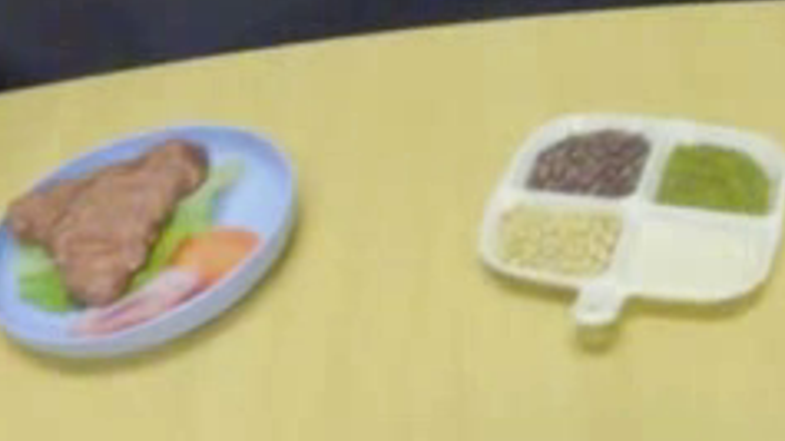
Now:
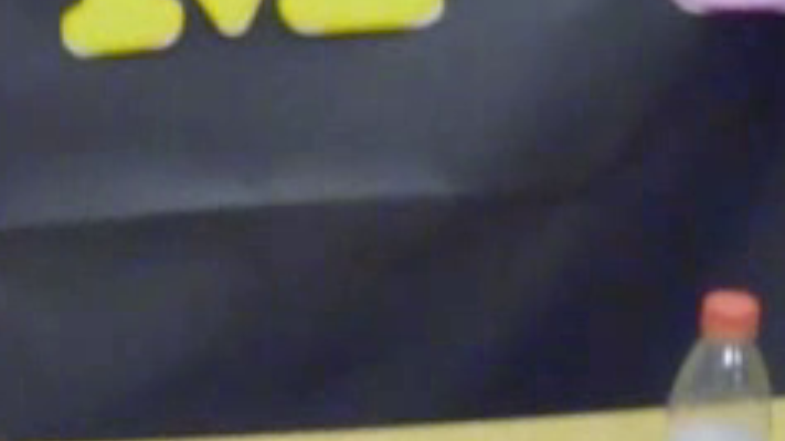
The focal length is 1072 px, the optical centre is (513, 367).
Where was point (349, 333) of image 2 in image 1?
out of view
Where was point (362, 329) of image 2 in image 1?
out of view
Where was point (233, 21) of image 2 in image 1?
out of view
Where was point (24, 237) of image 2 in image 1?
out of view
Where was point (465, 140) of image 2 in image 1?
out of view
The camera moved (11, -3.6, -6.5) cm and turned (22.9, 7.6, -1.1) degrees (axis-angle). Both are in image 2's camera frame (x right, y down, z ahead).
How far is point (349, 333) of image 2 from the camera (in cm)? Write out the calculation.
Same point in image 1: out of view, so can't triangulate
Estimated depth ≈ 100.8 cm
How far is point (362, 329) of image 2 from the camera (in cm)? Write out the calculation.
Same point in image 1: out of view, so can't triangulate
Estimated depth ≈ 100.9 cm
